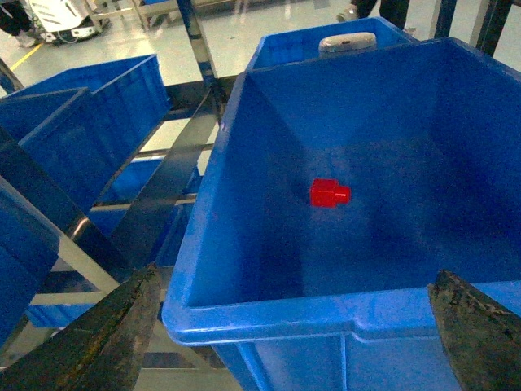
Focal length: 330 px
[request] is the small red block on the gripper's right side
Write 1 for yes and 0 for no.
[reply] 1
[request] What distance is the small red block from the camera at, in centimetres?
[reply] About 49.5 centimetres.
